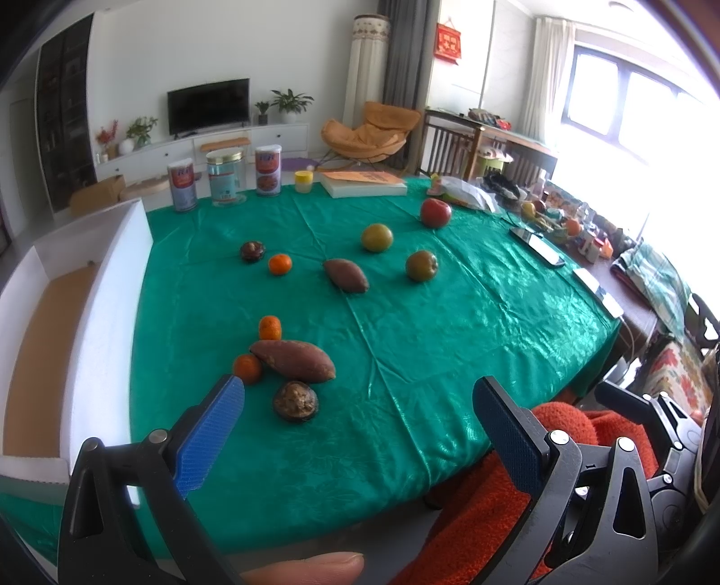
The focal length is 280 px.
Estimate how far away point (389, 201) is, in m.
0.663
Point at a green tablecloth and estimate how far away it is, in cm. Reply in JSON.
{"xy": [450, 338], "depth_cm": 34.6}
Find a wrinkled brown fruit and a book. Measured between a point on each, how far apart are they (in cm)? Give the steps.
Wrinkled brown fruit: pixel (296, 401), depth: about 23.3 cm
Book: pixel (365, 183), depth: about 67.1 cm
Difference across the image: about 39.2 cm
Depth difference = 67.1 - 23.3 = 43.8 cm
Distance = sqrt(difference across the image^2 + depth difference^2) = sqrt(39.2^2 + 43.8^2) = 58.8 cm
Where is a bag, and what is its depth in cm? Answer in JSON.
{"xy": [468, 196], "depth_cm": 68.1}
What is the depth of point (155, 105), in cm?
173.5
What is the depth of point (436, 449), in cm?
23.3
